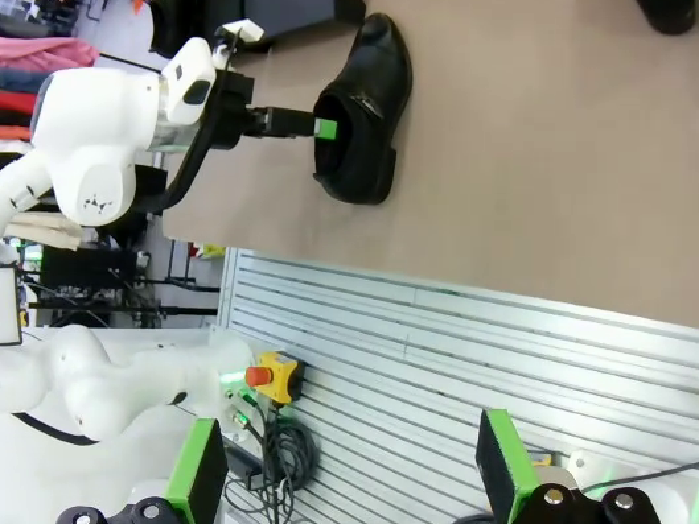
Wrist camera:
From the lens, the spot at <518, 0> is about 50.3 cm away.
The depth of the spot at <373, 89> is 56.5 cm.
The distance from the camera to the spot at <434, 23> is 58.4 cm.
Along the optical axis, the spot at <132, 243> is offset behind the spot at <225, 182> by 232.8 cm.
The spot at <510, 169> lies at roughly 50.6 cm from the camera.
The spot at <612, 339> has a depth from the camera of 53.4 cm.
